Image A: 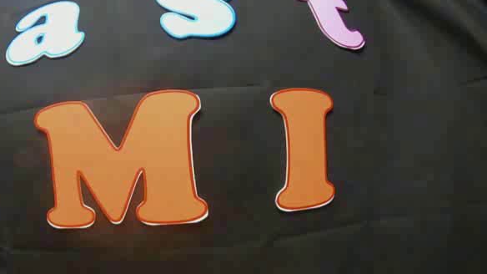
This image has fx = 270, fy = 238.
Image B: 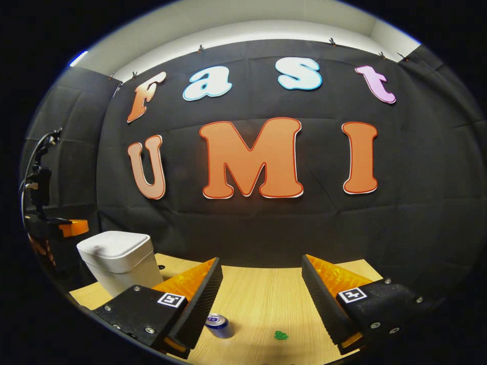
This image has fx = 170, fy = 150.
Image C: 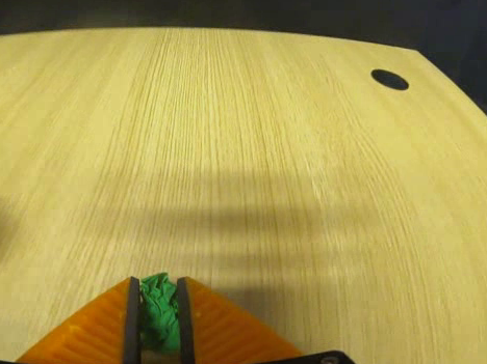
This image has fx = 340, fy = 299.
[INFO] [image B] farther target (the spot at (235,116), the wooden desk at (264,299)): the spot at (235,116)
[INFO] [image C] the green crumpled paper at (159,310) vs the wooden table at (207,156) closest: the green crumpled paper
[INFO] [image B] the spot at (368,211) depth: 49 centimetres
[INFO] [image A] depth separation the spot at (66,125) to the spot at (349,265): 15 centimetres
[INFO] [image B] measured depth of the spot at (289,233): 57 centimetres
